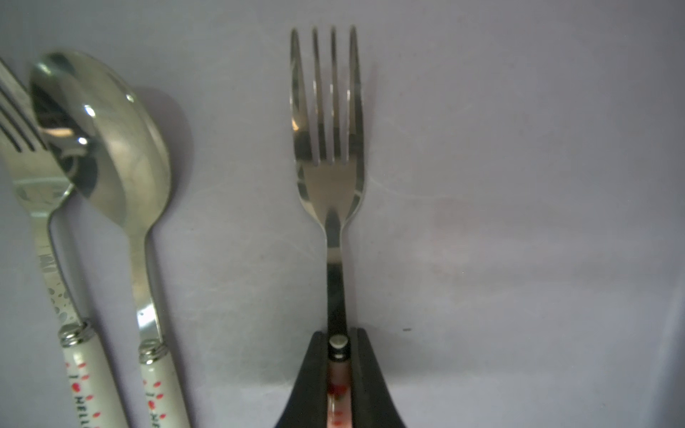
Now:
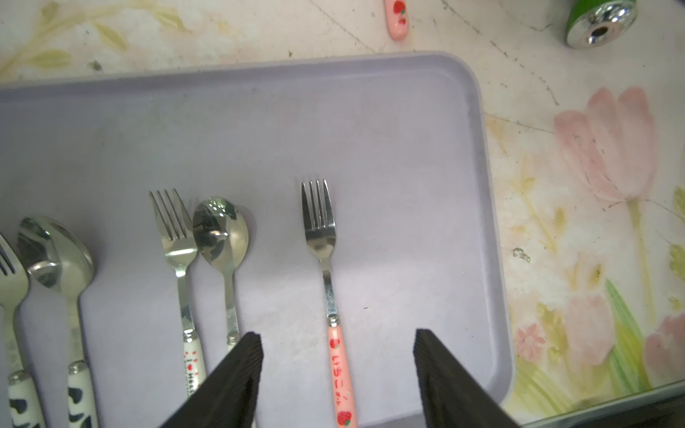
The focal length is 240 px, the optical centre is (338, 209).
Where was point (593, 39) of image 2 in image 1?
out of view
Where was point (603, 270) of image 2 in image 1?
out of view
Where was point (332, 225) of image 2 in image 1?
[359, 160]
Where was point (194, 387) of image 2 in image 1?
[90, 420]
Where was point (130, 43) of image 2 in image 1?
out of view
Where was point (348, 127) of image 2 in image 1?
out of view
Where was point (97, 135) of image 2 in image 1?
out of view
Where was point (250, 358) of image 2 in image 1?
on the gripper
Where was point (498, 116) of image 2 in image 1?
out of view
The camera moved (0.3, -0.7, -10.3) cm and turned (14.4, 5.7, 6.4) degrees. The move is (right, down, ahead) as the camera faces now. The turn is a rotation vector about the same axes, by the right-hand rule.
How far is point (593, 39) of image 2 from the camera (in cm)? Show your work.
Match in image 1: out of view, so can't triangulate
Depth by eye: about 20.2 cm
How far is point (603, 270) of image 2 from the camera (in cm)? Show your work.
Match in image 1: out of view, so can't triangulate
Depth by eye: about 21.0 cm
